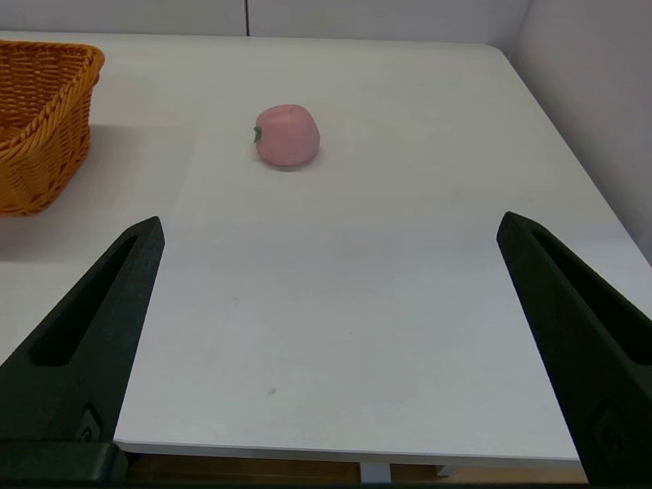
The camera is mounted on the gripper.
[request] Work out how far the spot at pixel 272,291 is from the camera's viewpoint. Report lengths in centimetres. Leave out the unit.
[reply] 30.9
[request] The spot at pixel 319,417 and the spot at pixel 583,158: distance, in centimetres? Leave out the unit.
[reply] 40.1
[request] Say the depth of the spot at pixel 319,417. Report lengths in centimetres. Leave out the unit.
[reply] 24.8
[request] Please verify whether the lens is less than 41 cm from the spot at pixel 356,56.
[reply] no
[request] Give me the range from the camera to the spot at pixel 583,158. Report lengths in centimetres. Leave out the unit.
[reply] 47.7
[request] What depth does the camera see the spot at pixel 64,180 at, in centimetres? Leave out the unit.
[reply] 36.8
